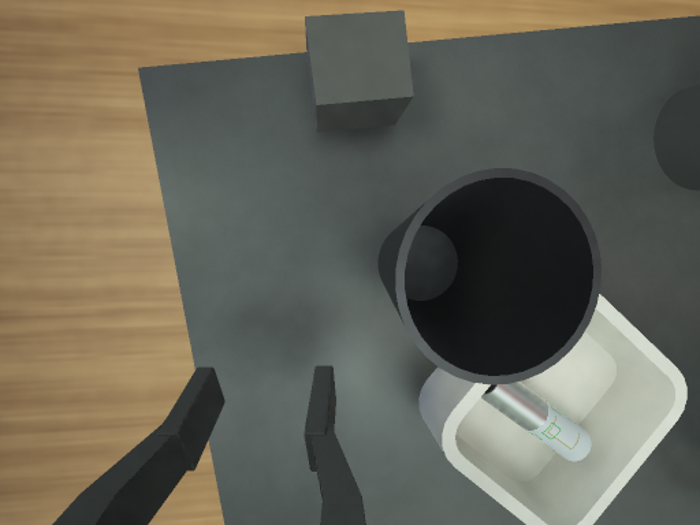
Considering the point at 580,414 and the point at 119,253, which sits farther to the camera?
the point at 580,414

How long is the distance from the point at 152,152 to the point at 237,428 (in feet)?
0.527

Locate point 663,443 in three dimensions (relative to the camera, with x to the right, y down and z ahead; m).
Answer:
(0.210, 0.121, 0.211)

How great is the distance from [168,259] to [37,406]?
0.348 ft

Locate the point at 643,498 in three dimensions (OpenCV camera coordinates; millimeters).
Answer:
(197, 159, 212)

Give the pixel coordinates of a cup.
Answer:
(494, 275)

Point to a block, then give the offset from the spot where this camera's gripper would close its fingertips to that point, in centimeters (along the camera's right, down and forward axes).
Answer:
(358, 69), offset (3.8, -13.8, 1.3)

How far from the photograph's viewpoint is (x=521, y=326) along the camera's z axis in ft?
0.412

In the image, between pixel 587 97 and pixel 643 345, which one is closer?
pixel 643 345

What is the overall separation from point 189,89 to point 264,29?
0.171ft

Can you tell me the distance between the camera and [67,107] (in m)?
0.163

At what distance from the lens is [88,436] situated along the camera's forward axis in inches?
6.85

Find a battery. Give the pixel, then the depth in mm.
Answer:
(539,419), 174 mm

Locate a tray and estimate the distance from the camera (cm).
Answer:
(587, 390), 19.9 cm

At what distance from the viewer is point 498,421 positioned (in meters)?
0.194

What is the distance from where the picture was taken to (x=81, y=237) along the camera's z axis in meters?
0.168

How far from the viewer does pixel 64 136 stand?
164mm

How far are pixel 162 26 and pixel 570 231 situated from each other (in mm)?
216

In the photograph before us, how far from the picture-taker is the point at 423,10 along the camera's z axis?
0.587 ft

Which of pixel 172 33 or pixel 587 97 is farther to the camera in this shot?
pixel 587 97

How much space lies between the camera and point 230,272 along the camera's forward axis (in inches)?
6.93
